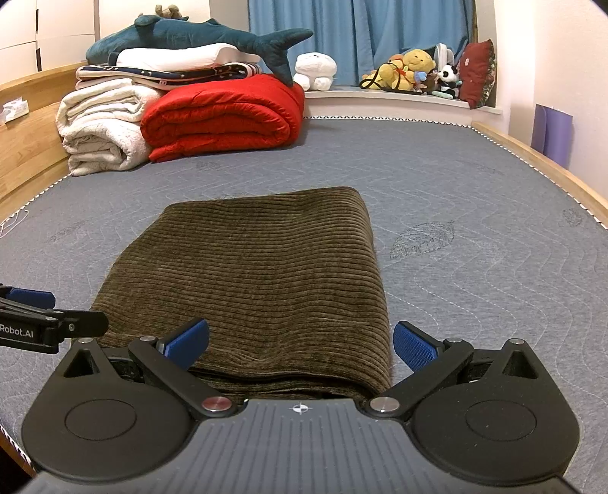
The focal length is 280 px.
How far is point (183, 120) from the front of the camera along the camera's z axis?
83.9 centimetres

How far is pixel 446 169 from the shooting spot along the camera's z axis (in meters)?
0.657

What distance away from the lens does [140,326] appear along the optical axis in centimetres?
20.5

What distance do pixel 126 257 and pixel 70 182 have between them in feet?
3.714

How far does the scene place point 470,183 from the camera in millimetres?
575

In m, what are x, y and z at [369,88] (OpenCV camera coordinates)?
(0.373, -0.944, 1.379)

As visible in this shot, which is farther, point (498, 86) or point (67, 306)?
point (498, 86)

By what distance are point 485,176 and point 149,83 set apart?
1.216 m

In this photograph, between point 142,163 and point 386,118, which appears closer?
point 142,163

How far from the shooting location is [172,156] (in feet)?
3.108

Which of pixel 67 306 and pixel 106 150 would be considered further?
pixel 106 150

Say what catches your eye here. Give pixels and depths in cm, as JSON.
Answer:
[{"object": "red quilt", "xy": [224, 118], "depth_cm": 83.6}]

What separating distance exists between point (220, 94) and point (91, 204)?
533mm

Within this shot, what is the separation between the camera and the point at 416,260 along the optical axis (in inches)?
14.35

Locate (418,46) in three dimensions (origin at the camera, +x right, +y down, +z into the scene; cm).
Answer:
(78.9, -142.9, 143.4)

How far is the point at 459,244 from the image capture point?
15.16 inches

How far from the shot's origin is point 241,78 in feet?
2.854

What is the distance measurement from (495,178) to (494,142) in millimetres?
515
